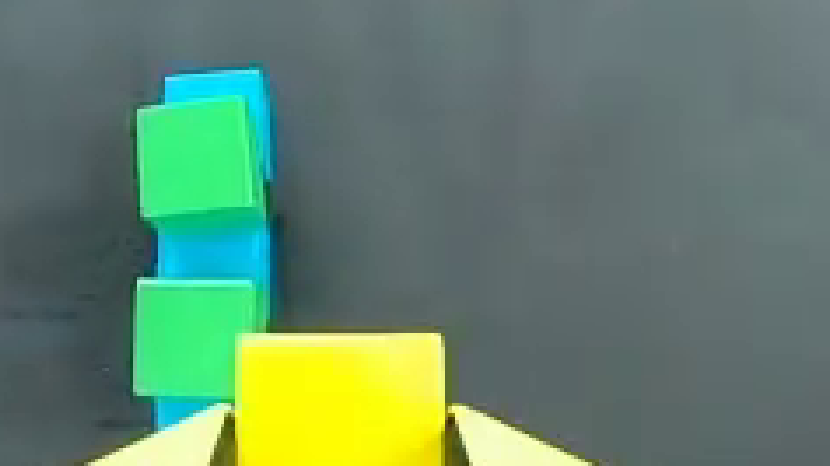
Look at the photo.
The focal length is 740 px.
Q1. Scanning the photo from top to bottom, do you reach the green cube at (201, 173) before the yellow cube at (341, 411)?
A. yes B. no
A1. A

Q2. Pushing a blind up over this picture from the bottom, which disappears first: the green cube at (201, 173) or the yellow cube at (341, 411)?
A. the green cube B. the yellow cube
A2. B

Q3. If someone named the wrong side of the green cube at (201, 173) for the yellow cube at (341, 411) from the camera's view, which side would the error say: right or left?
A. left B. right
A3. A

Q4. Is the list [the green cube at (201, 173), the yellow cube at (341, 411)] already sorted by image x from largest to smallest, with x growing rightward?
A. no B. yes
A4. A

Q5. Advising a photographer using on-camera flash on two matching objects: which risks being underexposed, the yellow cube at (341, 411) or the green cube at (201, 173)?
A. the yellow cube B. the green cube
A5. B

